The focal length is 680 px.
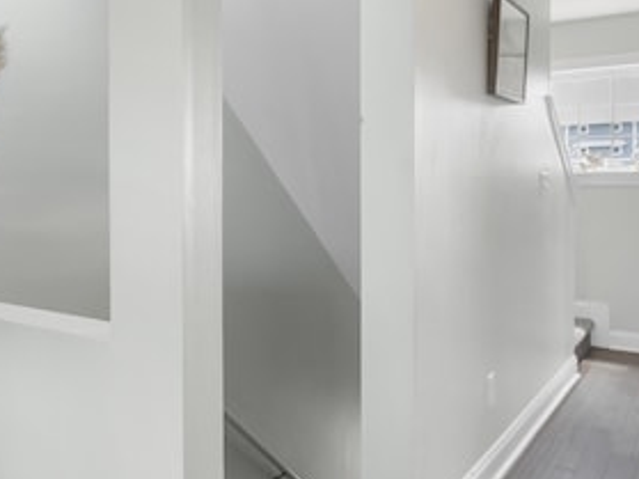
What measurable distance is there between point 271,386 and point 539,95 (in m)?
1.99

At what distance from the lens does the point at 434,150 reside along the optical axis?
2284 mm

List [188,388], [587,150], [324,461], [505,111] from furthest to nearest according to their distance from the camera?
1. [587,150]
2. [324,461]
3. [505,111]
4. [188,388]

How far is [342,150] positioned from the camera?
9.27ft

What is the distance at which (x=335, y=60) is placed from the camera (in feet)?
8.54

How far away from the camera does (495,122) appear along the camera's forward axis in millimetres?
2936

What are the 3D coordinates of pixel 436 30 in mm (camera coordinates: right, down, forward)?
(360, -673, 2262)

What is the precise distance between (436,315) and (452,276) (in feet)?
0.64

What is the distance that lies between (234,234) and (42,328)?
2025 millimetres

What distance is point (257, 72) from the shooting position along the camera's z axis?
281 centimetres

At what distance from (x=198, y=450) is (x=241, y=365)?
2.30 meters

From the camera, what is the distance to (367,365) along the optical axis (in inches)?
87.5

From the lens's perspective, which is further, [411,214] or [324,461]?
[324,461]

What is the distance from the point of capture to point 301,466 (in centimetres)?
372

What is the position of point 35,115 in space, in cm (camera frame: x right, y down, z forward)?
(-100, -44, 226)

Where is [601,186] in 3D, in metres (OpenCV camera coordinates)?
(2.00, -0.41, 5.50)

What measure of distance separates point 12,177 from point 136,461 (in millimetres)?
1304

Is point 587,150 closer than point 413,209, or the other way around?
point 413,209

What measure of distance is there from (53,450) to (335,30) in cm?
179

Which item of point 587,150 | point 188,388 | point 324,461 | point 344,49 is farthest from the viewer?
point 587,150

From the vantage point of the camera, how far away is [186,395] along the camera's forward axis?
1.20 meters

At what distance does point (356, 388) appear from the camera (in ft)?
12.2

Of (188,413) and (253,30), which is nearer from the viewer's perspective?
(188,413)
